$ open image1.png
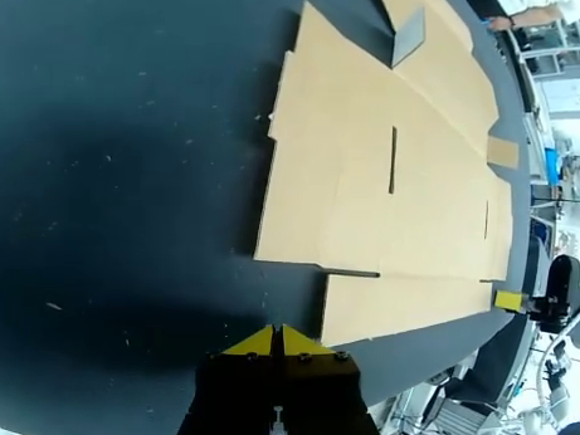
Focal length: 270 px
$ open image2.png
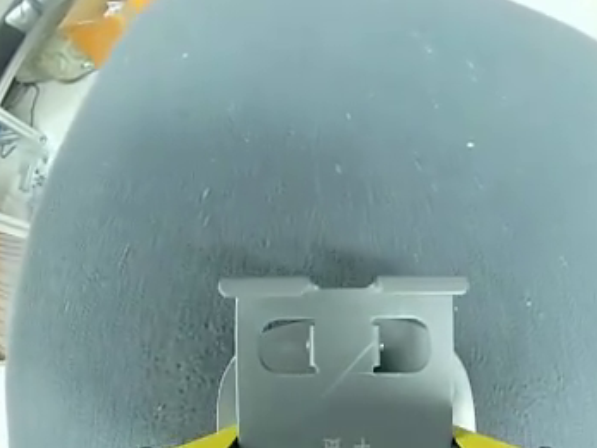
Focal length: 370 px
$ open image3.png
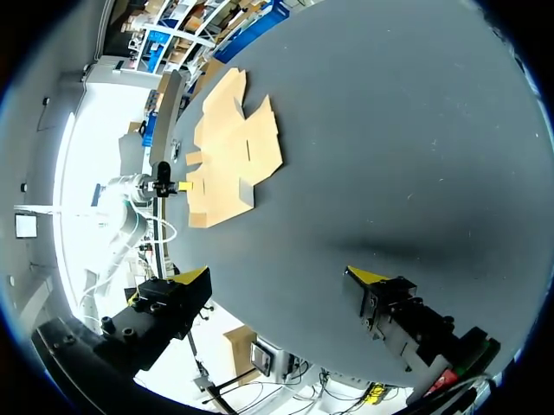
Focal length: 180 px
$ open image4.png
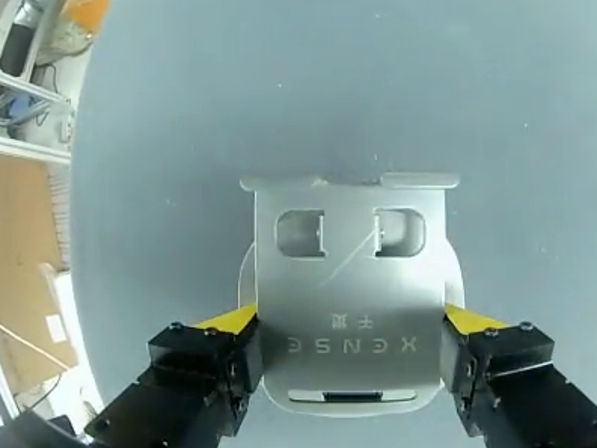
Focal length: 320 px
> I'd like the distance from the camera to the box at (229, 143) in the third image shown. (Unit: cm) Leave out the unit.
36.1
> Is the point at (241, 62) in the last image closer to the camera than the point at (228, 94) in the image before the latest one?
Yes.
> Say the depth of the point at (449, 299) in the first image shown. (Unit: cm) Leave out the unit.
20.4
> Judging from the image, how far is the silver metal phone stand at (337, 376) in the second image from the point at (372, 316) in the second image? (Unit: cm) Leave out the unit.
1.9
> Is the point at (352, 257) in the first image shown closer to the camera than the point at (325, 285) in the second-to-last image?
Yes.
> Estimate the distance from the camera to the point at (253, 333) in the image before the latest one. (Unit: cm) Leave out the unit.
110.1
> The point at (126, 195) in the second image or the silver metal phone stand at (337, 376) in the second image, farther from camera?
point at (126, 195) in the second image
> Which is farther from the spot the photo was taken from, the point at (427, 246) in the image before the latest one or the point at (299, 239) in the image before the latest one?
point at (299, 239) in the image before the latest one
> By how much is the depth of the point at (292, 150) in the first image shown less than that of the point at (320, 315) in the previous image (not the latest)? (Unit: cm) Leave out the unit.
8.9
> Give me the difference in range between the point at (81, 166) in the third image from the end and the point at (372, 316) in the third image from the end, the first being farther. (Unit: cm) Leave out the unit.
5.6
